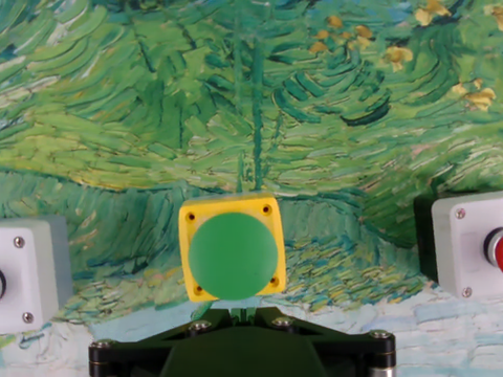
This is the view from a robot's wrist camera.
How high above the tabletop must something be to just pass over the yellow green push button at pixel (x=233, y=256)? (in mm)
85 millimetres
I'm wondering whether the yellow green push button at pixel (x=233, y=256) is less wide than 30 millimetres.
No
